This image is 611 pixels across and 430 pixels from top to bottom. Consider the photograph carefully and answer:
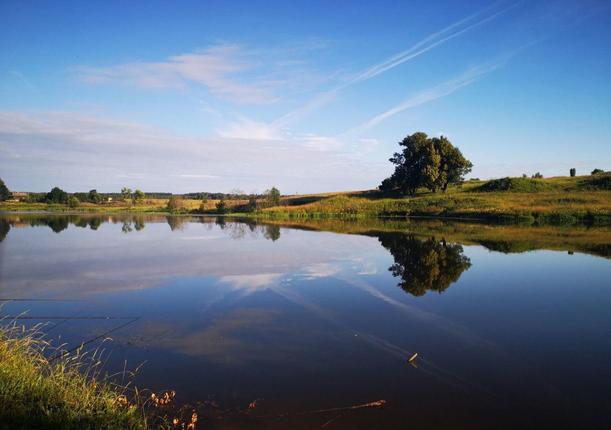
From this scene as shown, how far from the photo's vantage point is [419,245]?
56.4 feet

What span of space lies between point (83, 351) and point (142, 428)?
2.72 metres

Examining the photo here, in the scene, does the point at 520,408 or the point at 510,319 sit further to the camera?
the point at 510,319

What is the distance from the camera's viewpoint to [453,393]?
14.5ft

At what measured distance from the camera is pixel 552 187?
1770 inches

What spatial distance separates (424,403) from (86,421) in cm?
354

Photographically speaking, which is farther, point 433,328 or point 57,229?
point 57,229

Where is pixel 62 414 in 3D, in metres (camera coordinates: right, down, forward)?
(-2.29, 1.89, 3.43)

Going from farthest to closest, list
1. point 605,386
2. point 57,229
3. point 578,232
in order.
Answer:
1. point 57,229
2. point 578,232
3. point 605,386

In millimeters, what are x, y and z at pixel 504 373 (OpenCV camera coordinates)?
(2706, 2149, 4930)

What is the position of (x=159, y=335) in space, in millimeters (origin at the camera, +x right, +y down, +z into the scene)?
(-2529, 2091, 6297)

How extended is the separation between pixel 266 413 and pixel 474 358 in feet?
10.7

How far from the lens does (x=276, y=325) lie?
6.85 metres

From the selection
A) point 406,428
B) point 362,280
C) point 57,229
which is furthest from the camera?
point 57,229

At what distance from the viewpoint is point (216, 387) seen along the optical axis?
14.9 ft

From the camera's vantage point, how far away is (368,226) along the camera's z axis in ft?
101

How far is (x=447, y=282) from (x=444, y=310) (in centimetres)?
279

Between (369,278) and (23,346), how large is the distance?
327 inches

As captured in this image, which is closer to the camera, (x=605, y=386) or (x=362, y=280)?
(x=605, y=386)

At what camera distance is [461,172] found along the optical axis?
163ft

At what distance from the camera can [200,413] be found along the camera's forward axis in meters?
4.02

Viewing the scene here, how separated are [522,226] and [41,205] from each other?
83433 mm

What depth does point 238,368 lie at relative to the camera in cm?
506
